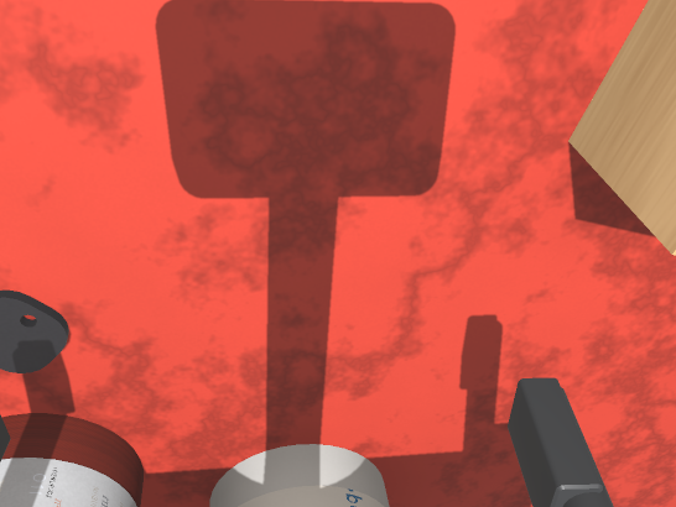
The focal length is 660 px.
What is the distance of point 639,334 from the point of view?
0.653ft

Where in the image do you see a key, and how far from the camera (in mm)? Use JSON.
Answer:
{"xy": [4, 341], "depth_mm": 164}

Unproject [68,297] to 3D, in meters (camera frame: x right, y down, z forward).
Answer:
(-0.066, 0.011, 0.162)

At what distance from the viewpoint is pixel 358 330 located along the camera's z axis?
18.3 cm

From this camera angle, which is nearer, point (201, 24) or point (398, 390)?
point (201, 24)

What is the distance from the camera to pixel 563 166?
0.160 metres

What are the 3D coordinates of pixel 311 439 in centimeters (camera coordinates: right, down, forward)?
(-0.8, 5.8, 20.8)

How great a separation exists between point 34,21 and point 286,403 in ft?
0.400

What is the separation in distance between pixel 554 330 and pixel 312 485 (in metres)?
0.084

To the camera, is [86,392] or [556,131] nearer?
[556,131]

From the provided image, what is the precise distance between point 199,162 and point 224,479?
113mm

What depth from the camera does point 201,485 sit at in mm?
214

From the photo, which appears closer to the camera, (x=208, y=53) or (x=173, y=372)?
(x=208, y=53)

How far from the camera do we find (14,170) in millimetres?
140

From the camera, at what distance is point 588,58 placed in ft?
0.472

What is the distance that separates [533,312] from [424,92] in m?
0.077

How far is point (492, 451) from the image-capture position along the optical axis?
224mm

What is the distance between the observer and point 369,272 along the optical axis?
171 mm
